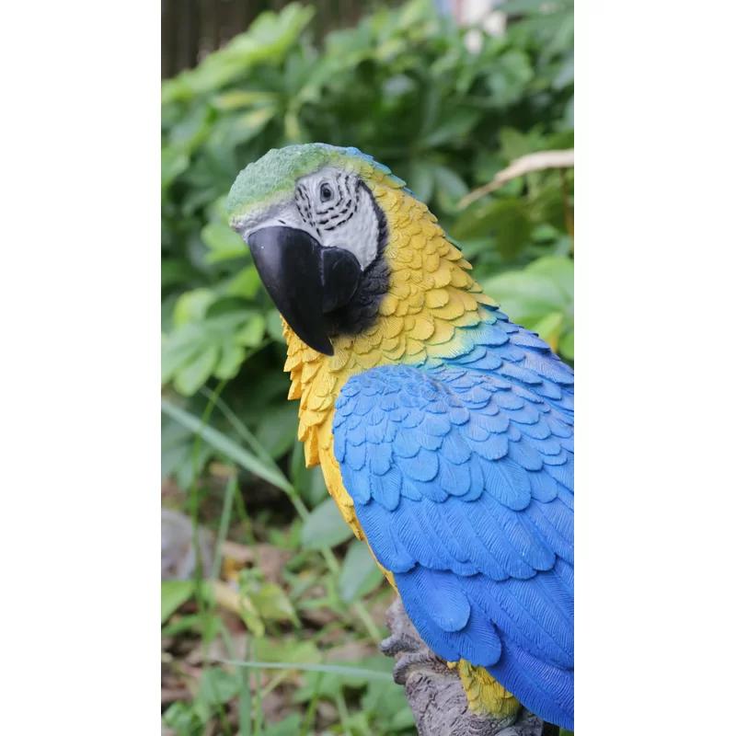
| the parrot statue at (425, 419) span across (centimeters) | 11.4 |
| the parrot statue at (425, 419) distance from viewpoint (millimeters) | 520 |
